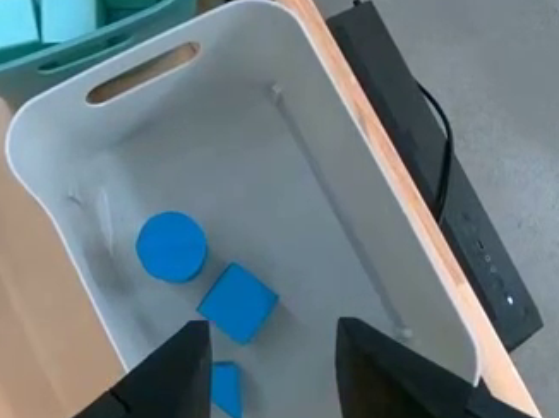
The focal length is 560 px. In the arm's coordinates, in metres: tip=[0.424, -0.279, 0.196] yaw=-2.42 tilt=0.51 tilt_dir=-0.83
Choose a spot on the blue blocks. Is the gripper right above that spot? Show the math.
Blue blocks: at (220, 290)
Spot straight below the gripper: (250, 333)
Gap right in the picture: about -0.015 m
Gap up in the picture: about 0.020 m
Picture right, in the arm's axes = (cos(yaw), sin(yaw)) = (cos(-2.42), sin(-2.42)) = (-0.751, -0.661)
Picture up, in the arm's axes = (-sin(yaw), cos(yaw)) = (0.661, -0.751)
Move = gap right * picture right + gap up * picture up = -0.015 * (-0.751, -0.661) + 0.020 * (0.661, -0.751) = (0.024, -0.005) m
Target = tip + move = (0.424, -0.279) + (0.024, -0.005) = (0.448, -0.284) m
Distance to move = sqrt(0.024^2 + (-0.005)^2) = 0.025 m
Lined up (within 0.02 m)? 0.025 >= 0.02, so no
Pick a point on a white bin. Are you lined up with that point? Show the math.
White bin: at (54, 125)
Spot straight below the gripper: (250, 333)
Gap right in the picture: about -0.092 m
Gap up in the picture: about 0.094 m
Picture right, in the arm's axes = (cos(yaw), sin(yaw)) = (cos(-2.42), sin(-2.42)) = (-0.751, -0.661)
Picture up, in the arm's axes = (-sin(yaw), cos(yaw)) = (0.661, -0.751)
Move = gap right * picture right + gap up * picture up = -0.092 * (-0.751, -0.661) + 0.094 * (0.661, -0.751) = (0.131, -0.010) m
Target = tip + move = (0.424, -0.279) + (0.131, -0.010) = (0.555, -0.289) m
Distance to move = sqrt(0.131^2 + (-0.010)^2) = 0.131 m
Lined up (within 0.02 m)? 0.131 >= 0.02, so no
